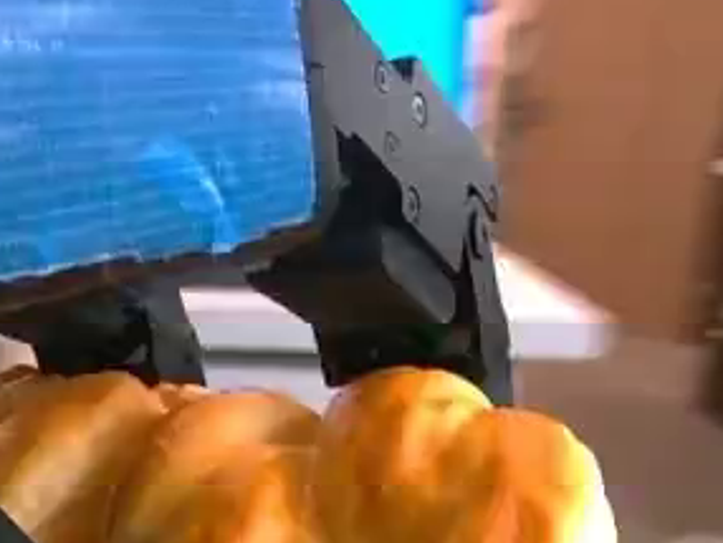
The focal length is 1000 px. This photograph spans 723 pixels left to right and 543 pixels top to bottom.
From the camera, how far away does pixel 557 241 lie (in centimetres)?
375.0

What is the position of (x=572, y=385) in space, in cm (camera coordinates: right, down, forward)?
(73.7, 40.3, 348.9)

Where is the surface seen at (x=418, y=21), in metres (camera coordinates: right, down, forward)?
(0.078, -0.344, 1.446)

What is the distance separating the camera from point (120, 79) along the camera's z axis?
0.250 ft

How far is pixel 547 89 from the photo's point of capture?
3.708m

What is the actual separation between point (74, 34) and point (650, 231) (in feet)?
12.143

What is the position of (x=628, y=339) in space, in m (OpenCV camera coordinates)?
(0.977, 0.257, 3.686)

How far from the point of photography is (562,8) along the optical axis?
3.692m

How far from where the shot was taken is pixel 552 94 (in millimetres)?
3699

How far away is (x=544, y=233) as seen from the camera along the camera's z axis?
12.333 feet

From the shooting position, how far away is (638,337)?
12.075 feet

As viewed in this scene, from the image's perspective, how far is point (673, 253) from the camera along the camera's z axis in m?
3.609

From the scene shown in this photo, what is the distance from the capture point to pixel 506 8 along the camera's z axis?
12.367 ft
